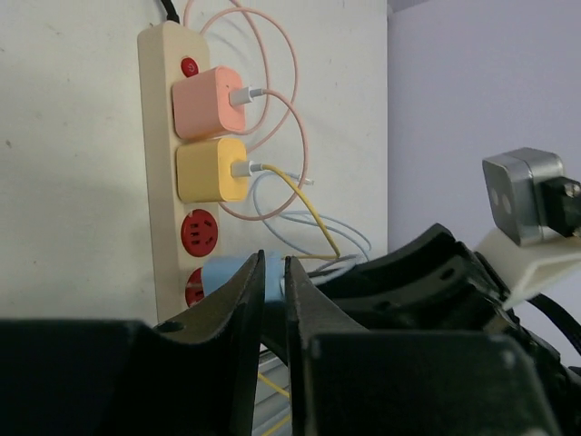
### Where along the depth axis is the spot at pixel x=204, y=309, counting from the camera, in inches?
around 3.5 in

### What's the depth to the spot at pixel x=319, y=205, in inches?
around 19.9 in

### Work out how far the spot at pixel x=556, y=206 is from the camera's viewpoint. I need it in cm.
around 15.2 cm

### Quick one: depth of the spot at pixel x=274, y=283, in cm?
around 19.3 cm

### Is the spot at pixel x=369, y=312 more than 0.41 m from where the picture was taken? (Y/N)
N

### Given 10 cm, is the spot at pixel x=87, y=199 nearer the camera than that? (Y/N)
N

